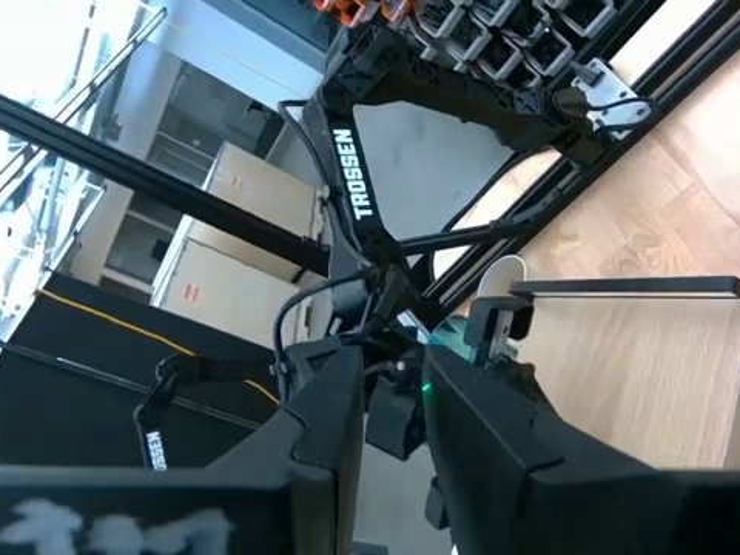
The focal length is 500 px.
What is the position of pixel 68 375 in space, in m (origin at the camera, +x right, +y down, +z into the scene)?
(-1.374, 0.445, 2.177)

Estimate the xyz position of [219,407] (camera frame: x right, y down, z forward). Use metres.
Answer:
(-0.794, 0.685, 2.571)

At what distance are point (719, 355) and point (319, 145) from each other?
14.38 inches

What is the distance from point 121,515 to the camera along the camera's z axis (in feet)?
0.111

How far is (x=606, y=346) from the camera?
415mm

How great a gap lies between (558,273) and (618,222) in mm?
100

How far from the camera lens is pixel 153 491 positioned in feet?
0.109

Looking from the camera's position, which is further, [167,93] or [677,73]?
[167,93]

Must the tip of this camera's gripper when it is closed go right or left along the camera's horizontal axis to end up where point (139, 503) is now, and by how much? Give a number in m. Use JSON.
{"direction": "left", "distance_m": 0.021}

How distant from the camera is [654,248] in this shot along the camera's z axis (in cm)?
59.0

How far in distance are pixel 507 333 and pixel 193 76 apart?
5.153 m

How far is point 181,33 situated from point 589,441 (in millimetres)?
5475

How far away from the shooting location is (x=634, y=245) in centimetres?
61.4

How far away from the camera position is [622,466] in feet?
0.194

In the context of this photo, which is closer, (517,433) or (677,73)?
(517,433)

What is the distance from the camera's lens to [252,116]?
497.7 centimetres

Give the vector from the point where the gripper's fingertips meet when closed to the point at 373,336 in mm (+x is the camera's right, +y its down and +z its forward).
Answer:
(-2, 31, 318)

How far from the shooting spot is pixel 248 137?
4.989 m

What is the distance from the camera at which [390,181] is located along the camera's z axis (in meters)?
3.525

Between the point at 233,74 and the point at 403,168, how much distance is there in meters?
2.491

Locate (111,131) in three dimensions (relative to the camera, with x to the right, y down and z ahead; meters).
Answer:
(-2.407, -1.356, 4.493)

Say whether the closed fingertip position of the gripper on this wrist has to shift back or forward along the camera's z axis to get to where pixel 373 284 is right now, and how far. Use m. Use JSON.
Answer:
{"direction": "forward", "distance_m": 0.325}

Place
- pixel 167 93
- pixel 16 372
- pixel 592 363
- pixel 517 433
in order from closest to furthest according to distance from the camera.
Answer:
pixel 517 433 < pixel 592 363 < pixel 16 372 < pixel 167 93

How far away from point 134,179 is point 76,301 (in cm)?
209.9

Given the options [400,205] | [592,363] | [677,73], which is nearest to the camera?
[592,363]

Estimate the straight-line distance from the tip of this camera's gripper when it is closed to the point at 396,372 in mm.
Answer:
255
